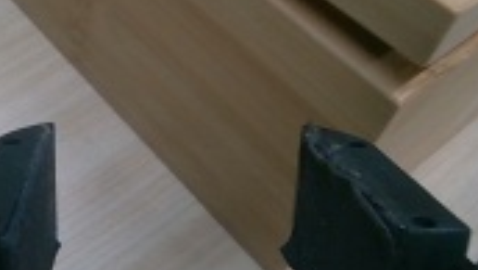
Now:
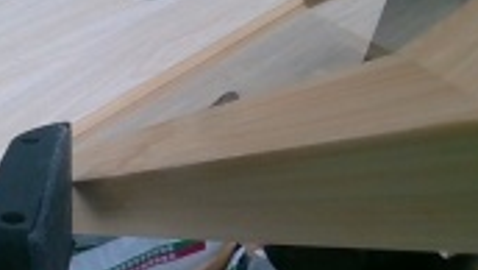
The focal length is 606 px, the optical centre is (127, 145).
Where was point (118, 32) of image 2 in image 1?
out of view
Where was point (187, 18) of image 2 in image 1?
out of view
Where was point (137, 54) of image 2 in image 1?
out of view
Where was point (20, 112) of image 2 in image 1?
out of view
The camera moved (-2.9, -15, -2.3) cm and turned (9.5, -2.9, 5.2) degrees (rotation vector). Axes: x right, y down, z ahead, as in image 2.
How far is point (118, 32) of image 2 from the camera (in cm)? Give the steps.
Match in image 1: out of view, so can't triangulate
Estimated depth ≈ 46.5 cm
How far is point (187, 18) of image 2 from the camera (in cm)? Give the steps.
Match in image 1: out of view, so can't triangulate
Estimated depth ≈ 47.4 cm
